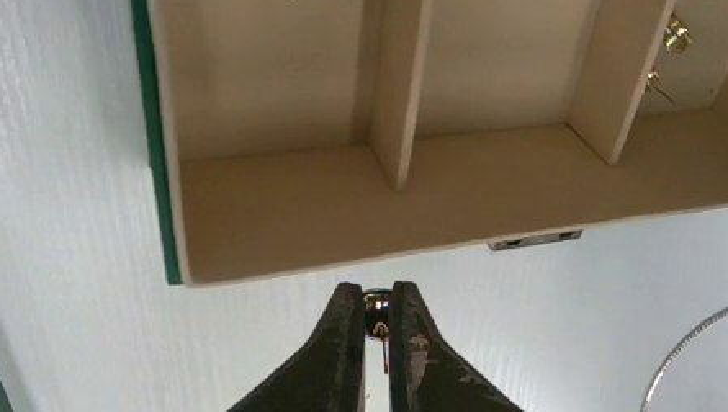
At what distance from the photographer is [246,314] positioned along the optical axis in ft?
0.870

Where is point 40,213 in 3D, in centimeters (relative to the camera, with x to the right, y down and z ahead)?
(-10.2, 0.2, 22.6)

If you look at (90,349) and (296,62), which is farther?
(90,349)

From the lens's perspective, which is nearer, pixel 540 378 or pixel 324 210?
pixel 324 210

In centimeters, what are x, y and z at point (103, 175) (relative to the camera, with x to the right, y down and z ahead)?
(-8.3, -1.0, 22.7)

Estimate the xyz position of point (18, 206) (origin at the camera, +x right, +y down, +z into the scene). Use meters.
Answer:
(-0.108, 0.000, 0.223)

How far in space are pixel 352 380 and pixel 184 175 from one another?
0.137 meters

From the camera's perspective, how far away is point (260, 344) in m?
0.273

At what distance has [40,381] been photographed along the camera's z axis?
0.250m

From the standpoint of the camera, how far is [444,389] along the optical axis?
0.086 meters

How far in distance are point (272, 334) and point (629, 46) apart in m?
0.164

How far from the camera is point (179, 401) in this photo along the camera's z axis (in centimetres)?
27.2

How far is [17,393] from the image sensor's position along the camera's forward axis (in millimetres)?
249

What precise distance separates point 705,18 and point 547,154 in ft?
0.260

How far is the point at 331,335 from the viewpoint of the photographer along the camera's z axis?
108mm

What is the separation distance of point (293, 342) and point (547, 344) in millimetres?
120

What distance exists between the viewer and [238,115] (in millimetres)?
217

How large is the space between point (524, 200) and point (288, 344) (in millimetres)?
112

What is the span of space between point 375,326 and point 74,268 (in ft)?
0.498

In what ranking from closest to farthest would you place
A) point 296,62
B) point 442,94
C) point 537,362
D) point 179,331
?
point 296,62
point 442,94
point 179,331
point 537,362

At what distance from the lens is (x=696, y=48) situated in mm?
258

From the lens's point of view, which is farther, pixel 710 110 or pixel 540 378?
pixel 540 378

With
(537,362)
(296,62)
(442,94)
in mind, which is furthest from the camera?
(537,362)
